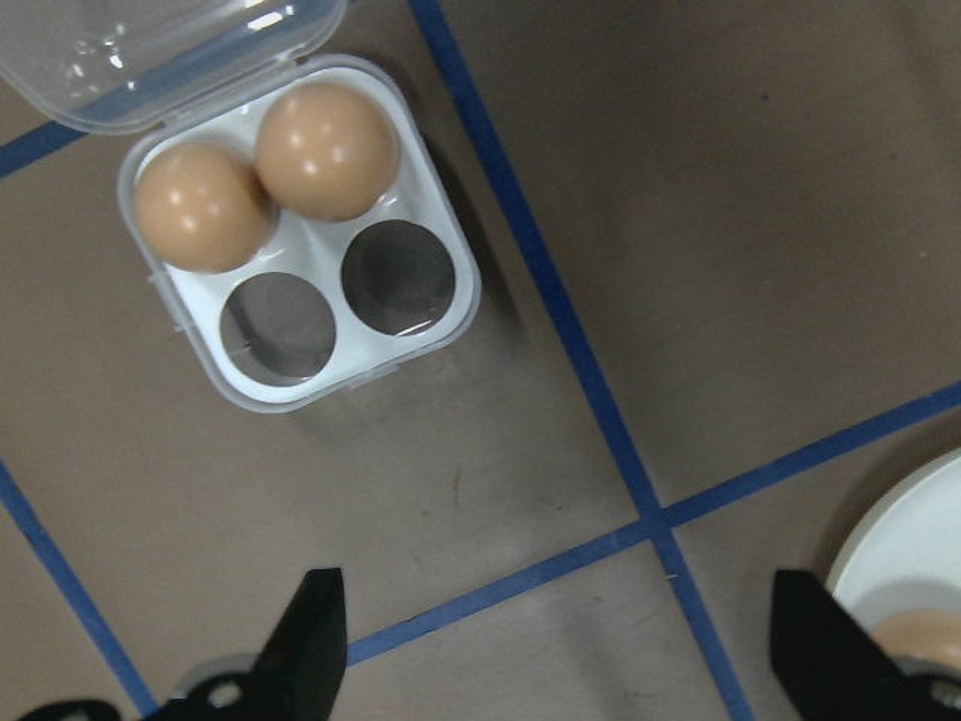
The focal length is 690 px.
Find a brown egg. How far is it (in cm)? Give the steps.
Location: (328, 149)
Opposite edges: (263, 122), (391, 181)
Span in pixels = √((391 − 263)² + (181 − 122)²) = 141 px
Actual span ≈ 4.2 cm
Depth = focal length × actual span / span in pixels = 690 × 4.2 / 141 = 20.6 cm
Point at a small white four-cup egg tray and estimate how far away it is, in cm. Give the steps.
Location: (305, 248)
Opposite edges: (239, 105), (365, 381)
Span in pixels = √((365 − 239)² + (381 − 105)²) = 303 px
Actual span ≈ 10.4 cm
Depth = focal length × actual span / span in pixels = 690 × 10.4 / 303 = 23.7 cm
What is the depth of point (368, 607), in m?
0.302
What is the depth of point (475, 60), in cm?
25.8
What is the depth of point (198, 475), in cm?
28.9
